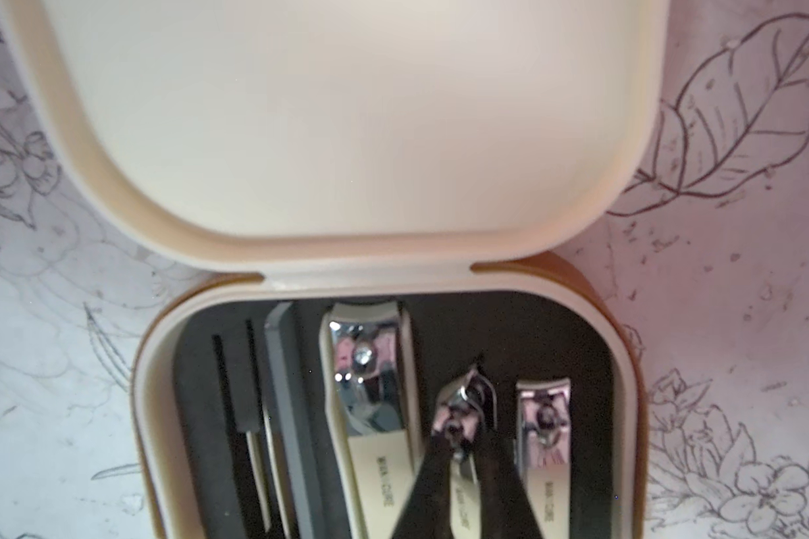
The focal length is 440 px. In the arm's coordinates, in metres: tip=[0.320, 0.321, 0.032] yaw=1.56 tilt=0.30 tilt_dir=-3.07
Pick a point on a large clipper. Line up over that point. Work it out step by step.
Large clipper: pixel (373, 389)
Where the gripper would land: (470, 459)
Gap right in the picture ≈ -0.020 m
Gap up in the picture ≈ 0.016 m
Picture right, in the arm's axes = (cos(yaw), sin(yaw)) = (cos(1.56), sin(1.56)) = (0.011, 1.000)
Picture up, in the arm's axes = (-sin(yaw), cos(yaw)) = (-1.000, 0.011)
Move = gap right · picture right + gap up · picture up = -0.020 · (0.011, 1.000) + 0.016 · (-1.000, 0.011) = (-0.016, -0.020) m
Goal = tip + move = (0.320, 0.321) + (-0.016, -0.020) = (0.304, 0.301) m
Length of the move = √((-0.016)² + (-0.020)²) = 0.026 m
Lined up to begin with (within 0.02 m)? 0.026 ≥ 0.02, so no
